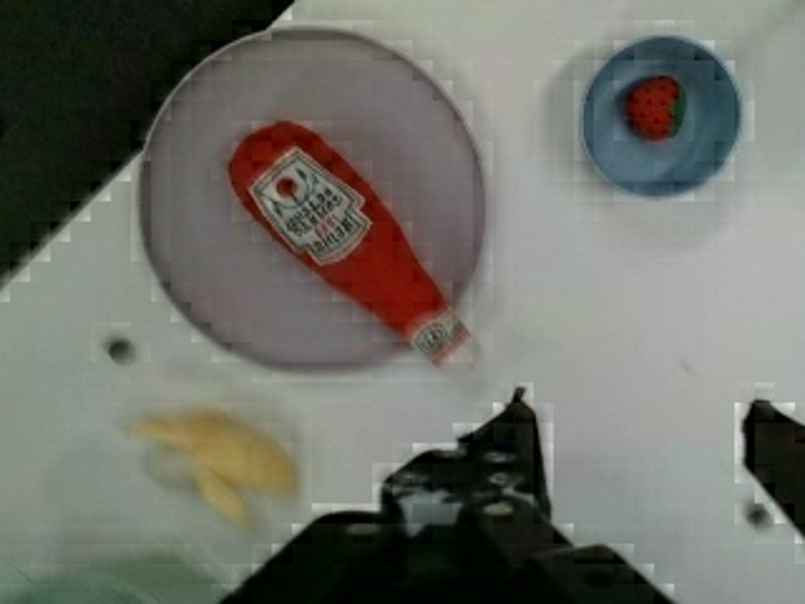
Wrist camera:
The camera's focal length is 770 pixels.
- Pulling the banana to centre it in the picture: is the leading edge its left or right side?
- Right
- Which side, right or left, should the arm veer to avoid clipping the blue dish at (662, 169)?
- Left
